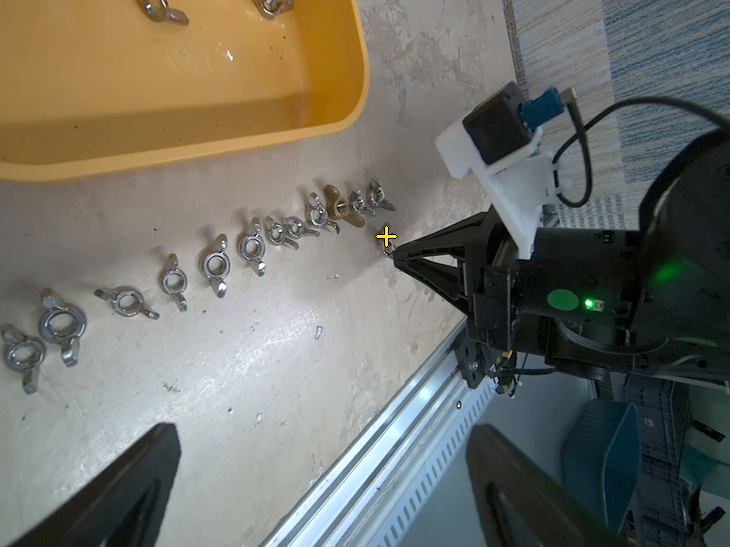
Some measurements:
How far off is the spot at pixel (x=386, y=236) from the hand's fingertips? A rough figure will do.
My estimate: 247 mm.
